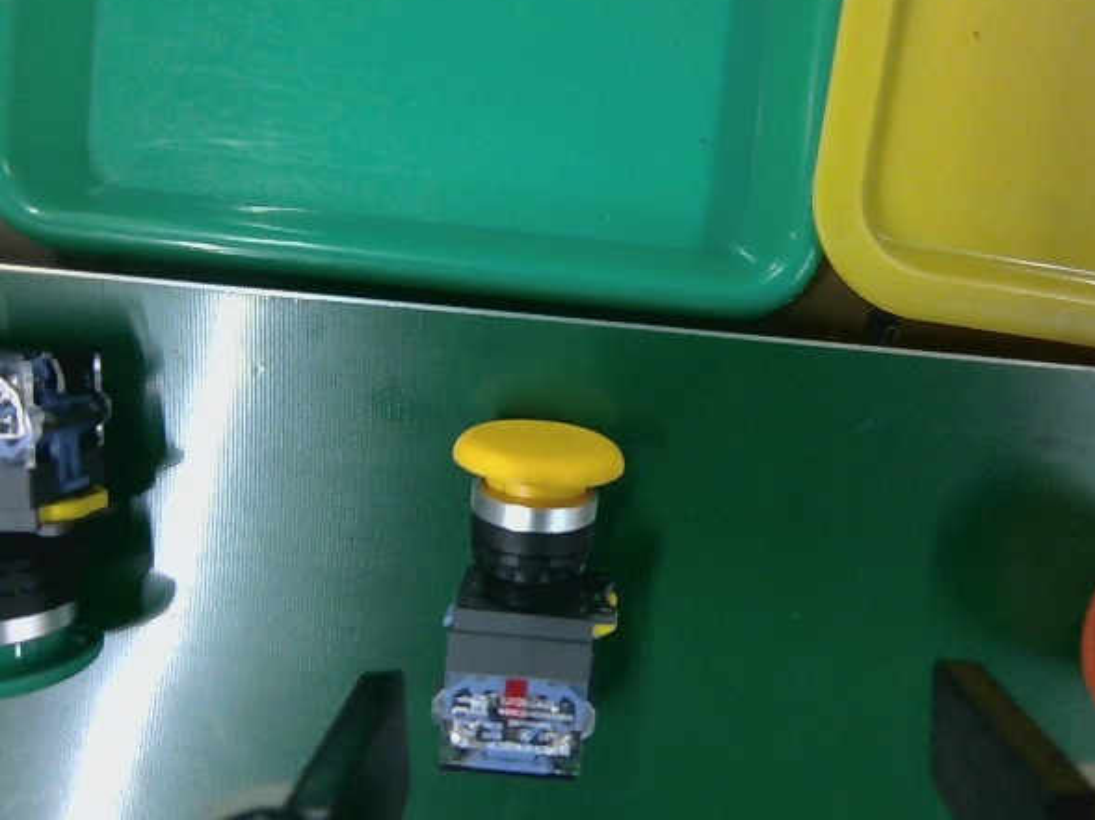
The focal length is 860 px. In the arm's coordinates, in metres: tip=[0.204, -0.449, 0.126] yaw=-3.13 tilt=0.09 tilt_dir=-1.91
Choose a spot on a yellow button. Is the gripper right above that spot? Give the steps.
Yellow button: pixel (540, 462)
Where the gripper would land: (639, 594)
Error right in the image ≈ -0.024 m
Error up in the image ≈ 0.037 m
Image right, in the arm's axes = (cos(yaw), sin(yaw)) = (cos(-3.13), sin(-3.13)) = (-1.000, -0.012)
Image up, in the arm's axes = (-sin(yaw), cos(yaw)) = (0.012, -1.000)
Move = error right × image right + error up × image up = -0.024 × (-1.000, -0.012) + 0.037 × (0.012, -1.000) = (0.024, -0.037) m
Goal = tip + move = (0.204, -0.449) + (0.024, -0.037) = (0.228, -0.486) m
Length of the move = √(0.024² + (-0.037)²) = 0.044 m
Lined up (within 0.02 m)? 0.044 ≥ 0.02, so no
